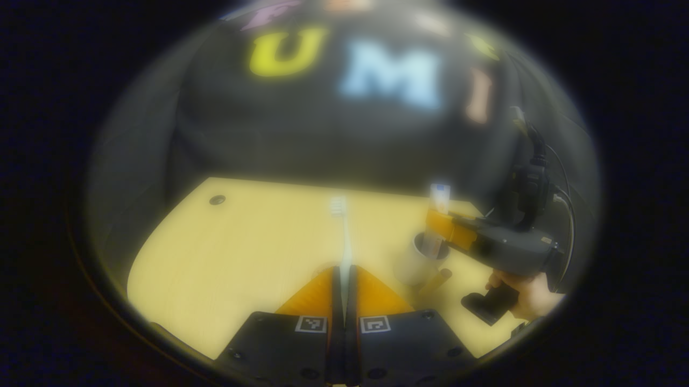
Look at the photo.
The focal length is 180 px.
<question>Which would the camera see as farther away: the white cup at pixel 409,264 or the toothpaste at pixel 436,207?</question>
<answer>the white cup</answer>
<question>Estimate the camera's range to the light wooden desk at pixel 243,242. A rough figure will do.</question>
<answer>36 centimeters</answer>
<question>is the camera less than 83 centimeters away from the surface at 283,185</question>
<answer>yep</answer>
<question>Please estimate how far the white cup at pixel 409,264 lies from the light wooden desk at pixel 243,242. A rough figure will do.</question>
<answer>38 centimeters</answer>
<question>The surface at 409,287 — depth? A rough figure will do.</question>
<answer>31 centimeters</answer>
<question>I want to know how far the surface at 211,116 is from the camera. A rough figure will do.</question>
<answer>55 centimeters</answer>
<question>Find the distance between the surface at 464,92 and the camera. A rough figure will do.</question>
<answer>51 centimeters</answer>
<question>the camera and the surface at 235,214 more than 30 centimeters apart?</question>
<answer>yep</answer>
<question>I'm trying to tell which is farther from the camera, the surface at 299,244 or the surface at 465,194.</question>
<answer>the surface at 465,194</answer>
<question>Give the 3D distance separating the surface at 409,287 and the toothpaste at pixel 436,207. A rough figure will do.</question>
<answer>21 centimeters</answer>
